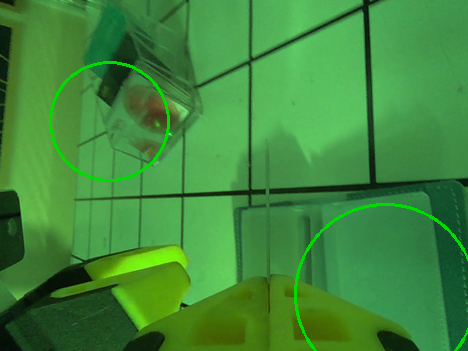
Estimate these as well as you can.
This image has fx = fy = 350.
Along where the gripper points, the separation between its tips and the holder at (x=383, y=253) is 6.1 cm.
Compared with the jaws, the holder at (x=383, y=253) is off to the right.
